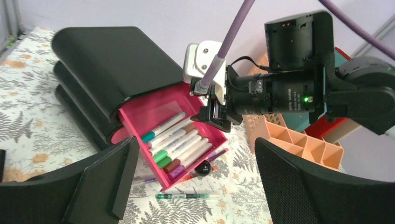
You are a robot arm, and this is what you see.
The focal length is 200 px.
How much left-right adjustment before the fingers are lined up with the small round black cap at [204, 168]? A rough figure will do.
Approximately 1 centimeter right.
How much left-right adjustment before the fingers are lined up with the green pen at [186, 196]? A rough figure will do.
Approximately 2 centimeters left.
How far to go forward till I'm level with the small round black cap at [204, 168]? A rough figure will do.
Roughly 7 centimeters.
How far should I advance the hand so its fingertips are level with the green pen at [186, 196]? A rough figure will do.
6 centimeters ahead.
